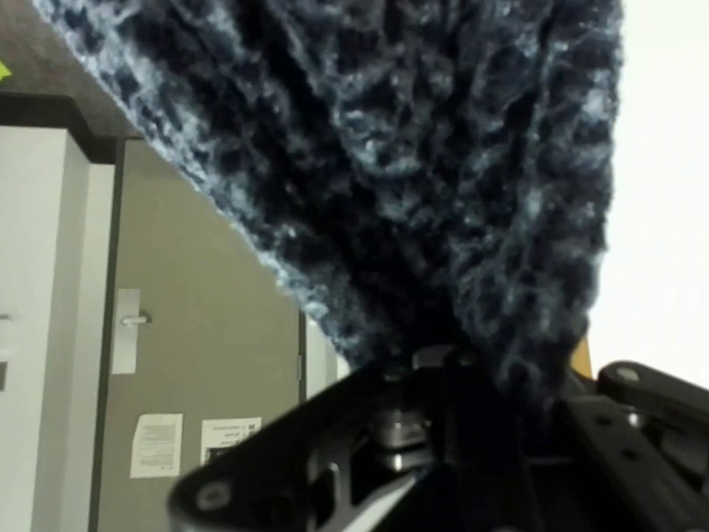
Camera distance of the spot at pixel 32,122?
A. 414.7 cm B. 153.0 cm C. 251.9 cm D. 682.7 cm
C.
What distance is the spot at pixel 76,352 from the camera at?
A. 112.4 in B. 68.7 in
A.
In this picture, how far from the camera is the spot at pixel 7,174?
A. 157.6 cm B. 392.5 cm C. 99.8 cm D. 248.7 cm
D.
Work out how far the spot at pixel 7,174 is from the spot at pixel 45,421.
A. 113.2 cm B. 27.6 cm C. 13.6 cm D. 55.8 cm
A.
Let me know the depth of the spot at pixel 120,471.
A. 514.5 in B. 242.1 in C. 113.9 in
C.
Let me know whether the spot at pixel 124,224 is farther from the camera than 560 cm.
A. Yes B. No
B.
